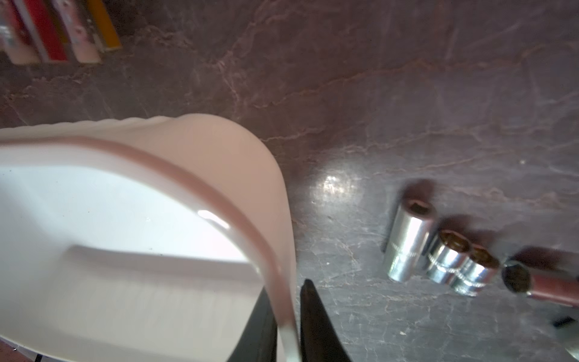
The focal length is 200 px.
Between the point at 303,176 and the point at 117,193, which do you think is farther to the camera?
the point at 117,193

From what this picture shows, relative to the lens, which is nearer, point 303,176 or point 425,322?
point 303,176

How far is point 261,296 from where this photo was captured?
0.272 ft

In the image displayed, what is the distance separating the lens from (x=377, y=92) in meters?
0.089

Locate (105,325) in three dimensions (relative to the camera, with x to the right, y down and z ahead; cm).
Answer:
(-14.5, 11.0, 16.3)

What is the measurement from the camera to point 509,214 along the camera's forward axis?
0.352 feet

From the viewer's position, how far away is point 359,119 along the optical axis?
0.096 metres

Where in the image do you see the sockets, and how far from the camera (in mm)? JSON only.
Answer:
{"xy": [447, 256], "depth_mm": 110}

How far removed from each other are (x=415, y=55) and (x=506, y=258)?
129mm

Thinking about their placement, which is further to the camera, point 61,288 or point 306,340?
point 61,288

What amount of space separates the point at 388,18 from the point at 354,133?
0.140 ft

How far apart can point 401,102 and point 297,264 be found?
4.78 inches

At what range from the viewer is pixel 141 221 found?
15.2cm

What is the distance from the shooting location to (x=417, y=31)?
0.251 ft

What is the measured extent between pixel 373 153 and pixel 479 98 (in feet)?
0.147

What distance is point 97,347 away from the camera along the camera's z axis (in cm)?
15.5

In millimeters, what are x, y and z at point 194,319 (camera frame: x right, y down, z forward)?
(-71, 101, 156)

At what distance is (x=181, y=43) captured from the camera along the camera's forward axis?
92mm
